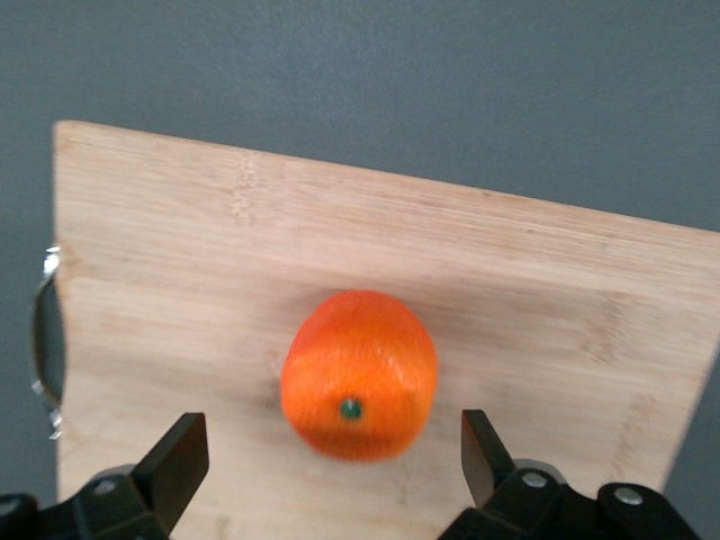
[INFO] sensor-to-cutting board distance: 0.21m.
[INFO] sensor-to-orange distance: 0.16m.
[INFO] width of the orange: 0.06m.
